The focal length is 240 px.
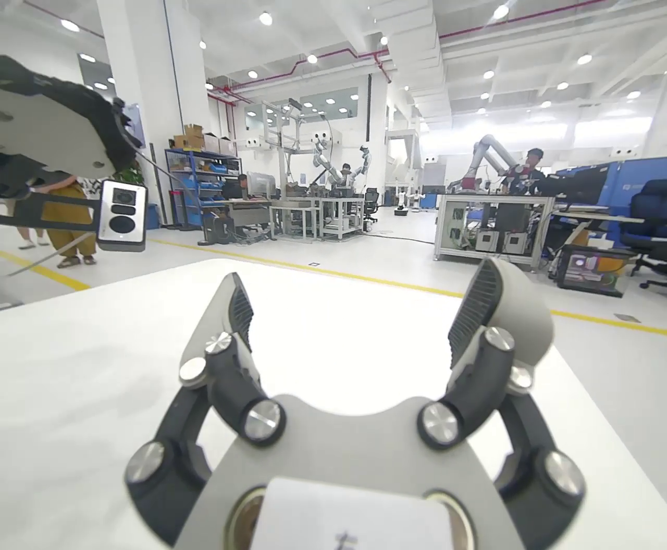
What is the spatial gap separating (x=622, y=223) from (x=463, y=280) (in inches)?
81.32

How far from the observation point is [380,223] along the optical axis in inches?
216.98

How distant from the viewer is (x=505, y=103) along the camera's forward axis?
5690 mm

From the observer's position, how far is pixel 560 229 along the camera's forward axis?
2.743 metres

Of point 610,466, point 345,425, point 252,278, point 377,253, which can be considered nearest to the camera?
point 345,425

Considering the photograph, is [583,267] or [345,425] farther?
[583,267]

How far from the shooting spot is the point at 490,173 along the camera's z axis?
3.505m

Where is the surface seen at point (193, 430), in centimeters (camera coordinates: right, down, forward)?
(-4.7, 5.1, 6.8)

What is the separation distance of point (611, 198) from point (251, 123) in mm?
7172

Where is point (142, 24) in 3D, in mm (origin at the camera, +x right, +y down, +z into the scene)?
(-2790, -3081, 3047)

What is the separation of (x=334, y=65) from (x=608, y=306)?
687.7 centimetres

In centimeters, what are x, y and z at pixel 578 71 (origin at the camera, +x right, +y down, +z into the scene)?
(469.1, -388.1, 484.1)

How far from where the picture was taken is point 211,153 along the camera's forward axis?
3741mm

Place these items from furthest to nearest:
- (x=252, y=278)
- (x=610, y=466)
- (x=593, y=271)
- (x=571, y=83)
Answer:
(x=571, y=83) → (x=593, y=271) → (x=252, y=278) → (x=610, y=466)

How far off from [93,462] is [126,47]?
4915 mm

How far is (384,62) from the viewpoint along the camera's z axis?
17.771ft

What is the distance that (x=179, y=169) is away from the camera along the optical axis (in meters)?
3.605

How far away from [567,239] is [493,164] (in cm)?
137.1

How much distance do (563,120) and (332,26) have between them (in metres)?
5.475

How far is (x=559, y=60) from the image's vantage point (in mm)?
4758

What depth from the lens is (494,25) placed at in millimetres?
4273

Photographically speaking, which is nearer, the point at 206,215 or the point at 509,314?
the point at 509,314

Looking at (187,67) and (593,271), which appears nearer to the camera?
(593,271)
